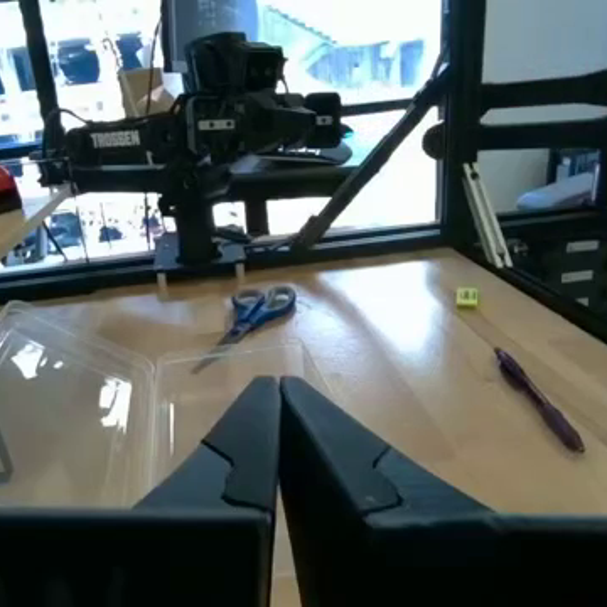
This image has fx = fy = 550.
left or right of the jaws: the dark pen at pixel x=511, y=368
right
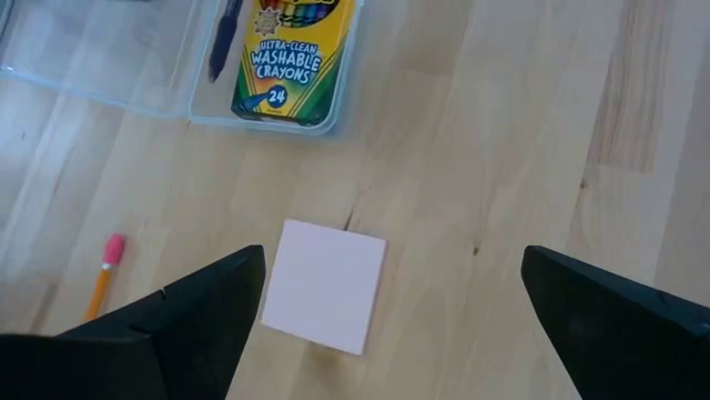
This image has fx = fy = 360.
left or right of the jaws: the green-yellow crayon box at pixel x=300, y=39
left
